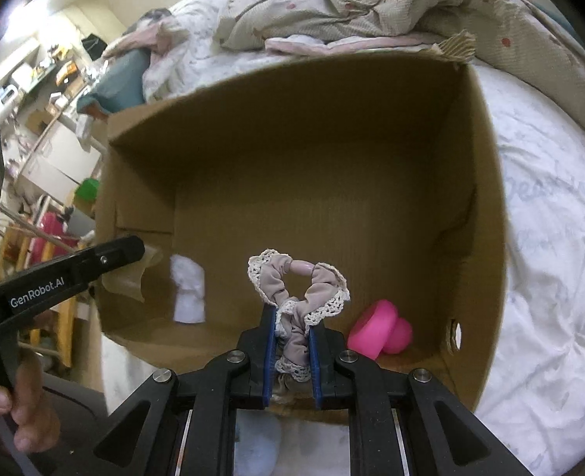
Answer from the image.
Input: camera to the white cloth at [187, 292] distance pls
(in millimetres) A rough figure will do.
Output: 217 mm
Input: Pixel [455, 353] and the open cardboard box at [332, 145]: which is further from the camera?
Output: the open cardboard box at [332, 145]
Input: Which of pixel [253, 211] and pixel [208, 126] is at the front, depth-wise?
Output: pixel [208, 126]
Input: distance camera pixel [179, 206]
(in millimetres) A rough figure will do.
Output: 255 mm
Input: Tell me if pixel [380, 193] is farther away than pixel [252, 378].
Output: yes
